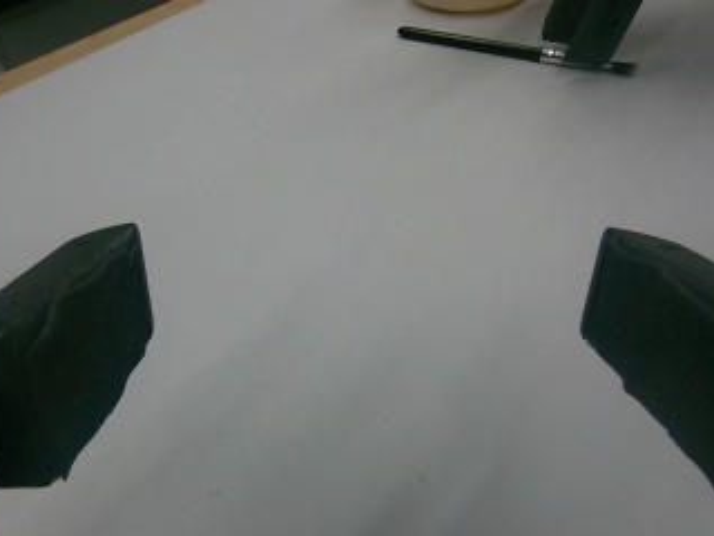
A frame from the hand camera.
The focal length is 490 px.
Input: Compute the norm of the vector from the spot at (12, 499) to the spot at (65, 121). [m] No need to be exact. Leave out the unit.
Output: 0.25
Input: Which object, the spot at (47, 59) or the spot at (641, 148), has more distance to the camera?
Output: spot at (47, 59)
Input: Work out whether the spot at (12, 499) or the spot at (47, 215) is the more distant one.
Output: spot at (47, 215)
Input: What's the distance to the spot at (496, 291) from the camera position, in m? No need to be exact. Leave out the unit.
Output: 0.19
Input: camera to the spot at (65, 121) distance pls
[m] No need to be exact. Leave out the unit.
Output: 0.31
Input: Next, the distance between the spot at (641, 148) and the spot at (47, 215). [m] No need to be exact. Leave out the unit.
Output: 0.30
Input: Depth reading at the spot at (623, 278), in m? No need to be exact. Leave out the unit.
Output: 0.08
